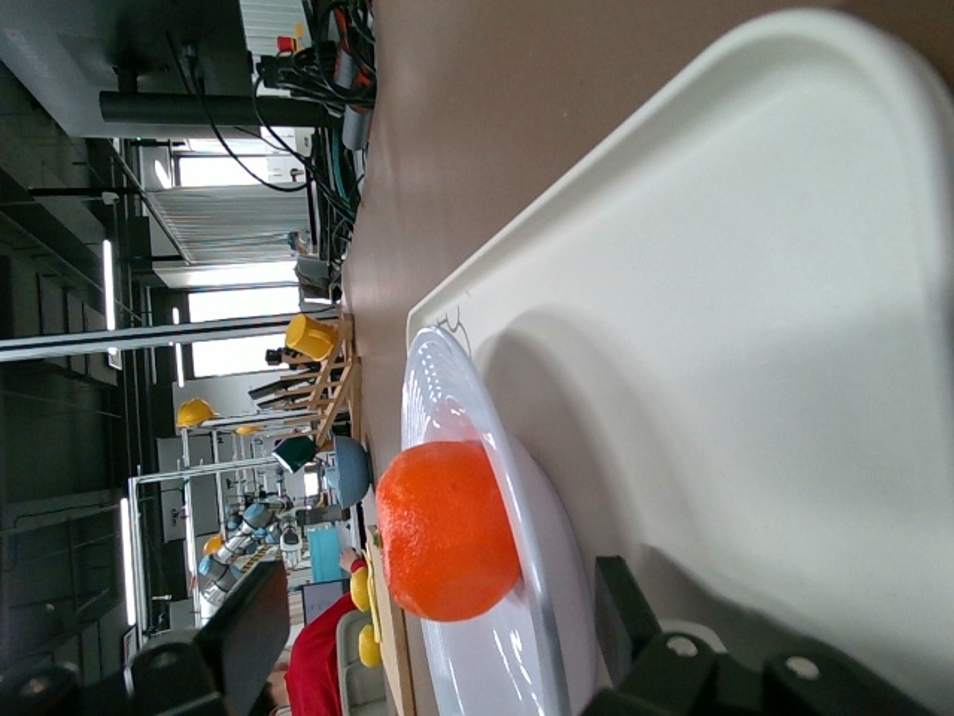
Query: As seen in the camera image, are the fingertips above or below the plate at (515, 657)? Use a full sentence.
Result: The fingertips appear above the plate at (515, 657) in the camera image.
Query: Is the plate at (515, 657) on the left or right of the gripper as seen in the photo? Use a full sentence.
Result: In the photo, the plate at (515, 657) is found to the right of the gripper.
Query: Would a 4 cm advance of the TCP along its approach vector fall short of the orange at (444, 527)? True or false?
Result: True
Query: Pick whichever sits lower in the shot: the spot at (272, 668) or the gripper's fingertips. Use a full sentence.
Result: The spot at (272, 668) is lower in the shot.
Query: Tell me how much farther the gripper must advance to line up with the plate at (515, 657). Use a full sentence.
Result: Only counting the approach direction, the plate at (515, 657) is forward of the fingertip plane by 92 mm.
